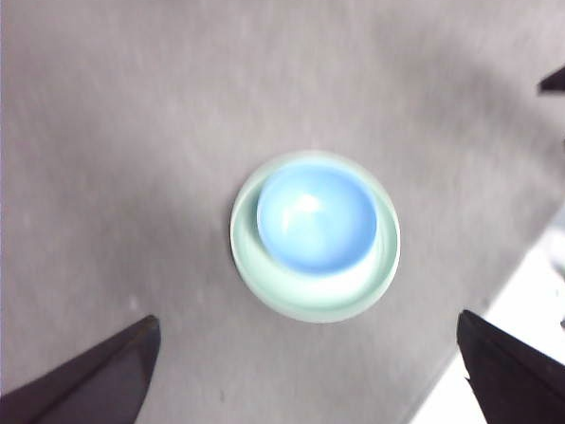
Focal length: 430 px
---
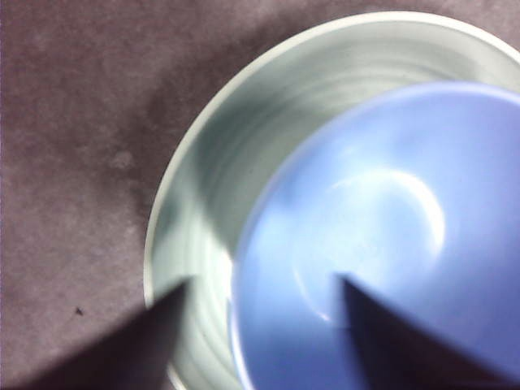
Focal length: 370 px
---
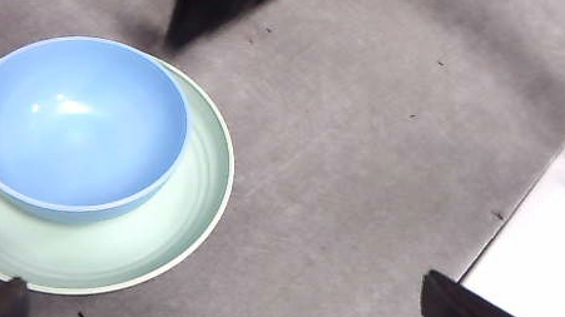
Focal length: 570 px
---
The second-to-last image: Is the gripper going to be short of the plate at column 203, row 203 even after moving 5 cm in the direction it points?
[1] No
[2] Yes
1
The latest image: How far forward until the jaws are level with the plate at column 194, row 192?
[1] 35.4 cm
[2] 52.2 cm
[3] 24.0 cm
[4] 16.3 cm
3
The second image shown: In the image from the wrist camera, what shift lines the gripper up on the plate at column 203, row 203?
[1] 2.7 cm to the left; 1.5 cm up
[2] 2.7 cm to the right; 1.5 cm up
1
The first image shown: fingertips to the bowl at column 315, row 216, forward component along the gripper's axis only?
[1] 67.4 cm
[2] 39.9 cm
2
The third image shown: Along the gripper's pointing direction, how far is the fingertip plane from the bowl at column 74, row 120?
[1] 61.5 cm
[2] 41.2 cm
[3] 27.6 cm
3
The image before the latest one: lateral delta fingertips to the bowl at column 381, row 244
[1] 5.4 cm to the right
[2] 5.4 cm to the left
1
